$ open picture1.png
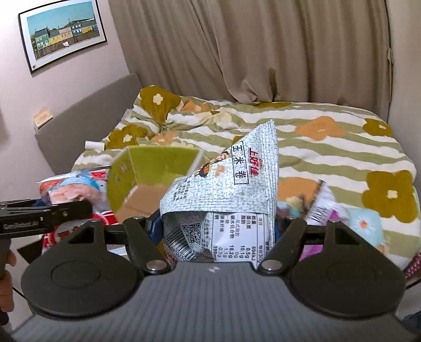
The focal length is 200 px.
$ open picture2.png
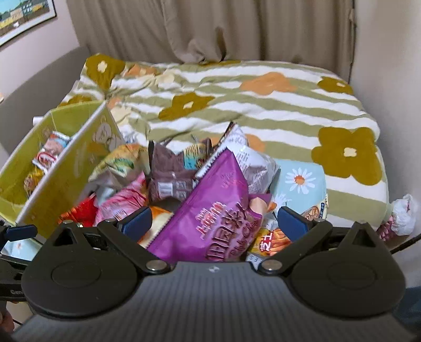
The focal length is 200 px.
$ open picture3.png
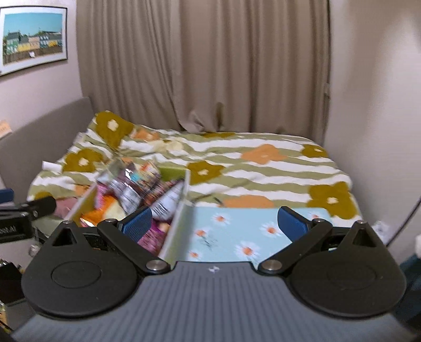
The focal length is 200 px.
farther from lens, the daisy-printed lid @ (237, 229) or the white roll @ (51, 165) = white roll
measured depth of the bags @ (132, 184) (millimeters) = 354
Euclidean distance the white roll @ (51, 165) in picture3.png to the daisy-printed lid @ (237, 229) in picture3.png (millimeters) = 1070
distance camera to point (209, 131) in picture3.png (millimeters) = 1536
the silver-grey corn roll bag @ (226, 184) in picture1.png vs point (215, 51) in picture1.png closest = silver-grey corn roll bag @ (226, 184) in picture1.png
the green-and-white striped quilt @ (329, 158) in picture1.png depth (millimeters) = 736
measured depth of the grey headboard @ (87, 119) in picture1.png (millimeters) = 1159
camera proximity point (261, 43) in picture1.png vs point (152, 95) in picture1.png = point (261, 43) in picture1.png
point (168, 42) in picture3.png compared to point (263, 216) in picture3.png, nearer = point (263, 216) in picture3.png
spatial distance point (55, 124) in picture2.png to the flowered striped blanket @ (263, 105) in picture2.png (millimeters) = 746
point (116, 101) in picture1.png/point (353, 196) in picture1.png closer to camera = point (353, 196) in picture1.png
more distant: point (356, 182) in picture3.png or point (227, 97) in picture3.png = point (227, 97) in picture3.png
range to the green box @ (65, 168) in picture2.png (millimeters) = 258
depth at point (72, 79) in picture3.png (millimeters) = 1270
